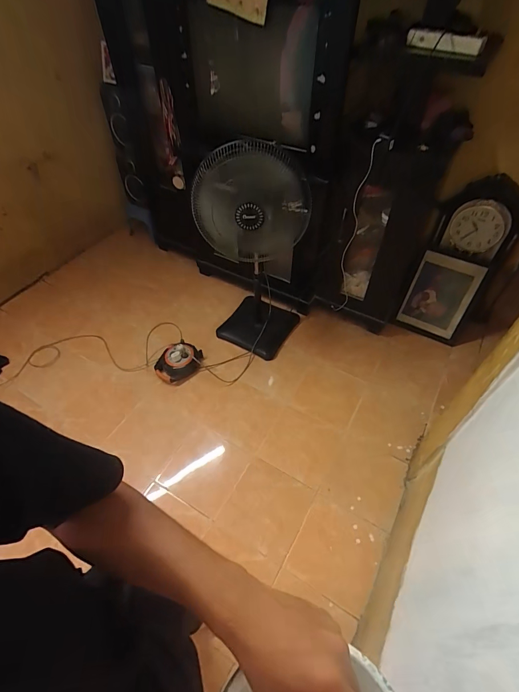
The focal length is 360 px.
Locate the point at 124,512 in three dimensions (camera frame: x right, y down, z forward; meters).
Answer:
(-0.139, 0.172, 0.365)

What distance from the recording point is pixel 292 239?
130.6cm

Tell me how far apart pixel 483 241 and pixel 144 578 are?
1.913 meters

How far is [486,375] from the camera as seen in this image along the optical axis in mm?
1020

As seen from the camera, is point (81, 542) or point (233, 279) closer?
point (81, 542)

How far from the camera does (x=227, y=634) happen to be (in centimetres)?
29.1

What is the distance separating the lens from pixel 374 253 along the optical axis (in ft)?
5.899

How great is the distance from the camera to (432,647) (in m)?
0.617

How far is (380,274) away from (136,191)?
1.489 m

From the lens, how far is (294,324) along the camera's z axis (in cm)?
197.8

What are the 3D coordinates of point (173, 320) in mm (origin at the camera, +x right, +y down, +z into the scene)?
(-515, -155, 2118)

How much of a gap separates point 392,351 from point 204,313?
1.080 meters

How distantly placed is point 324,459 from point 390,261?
3.483ft

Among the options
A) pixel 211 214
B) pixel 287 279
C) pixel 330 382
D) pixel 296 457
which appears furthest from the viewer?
pixel 287 279

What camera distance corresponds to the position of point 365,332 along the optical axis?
187.8 cm

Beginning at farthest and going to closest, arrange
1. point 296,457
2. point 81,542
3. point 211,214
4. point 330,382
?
point 330,382 > point 296,457 > point 211,214 > point 81,542

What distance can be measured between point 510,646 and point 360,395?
4.032 ft

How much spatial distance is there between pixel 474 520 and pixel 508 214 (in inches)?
57.08

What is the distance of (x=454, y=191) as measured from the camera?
1.597 metres

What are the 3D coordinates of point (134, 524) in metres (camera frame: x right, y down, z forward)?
(-0.125, 0.179, 0.356)

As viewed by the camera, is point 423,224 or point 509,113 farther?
point 423,224

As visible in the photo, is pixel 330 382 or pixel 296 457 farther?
pixel 330 382

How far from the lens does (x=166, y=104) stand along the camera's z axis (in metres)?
1.505
